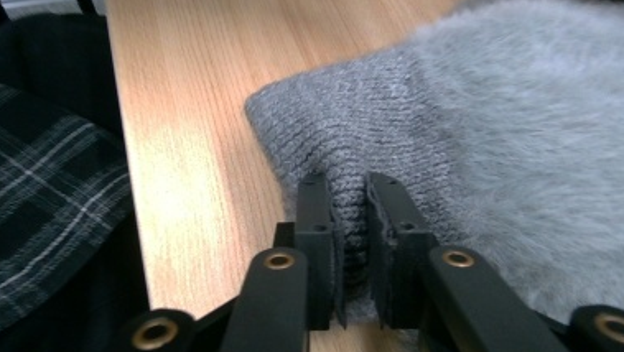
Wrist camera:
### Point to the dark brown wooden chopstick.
no dark brown wooden chopstick in this image

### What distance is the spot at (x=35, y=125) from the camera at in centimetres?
21.2

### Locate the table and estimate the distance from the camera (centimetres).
(x=200, y=129), 14.9 cm

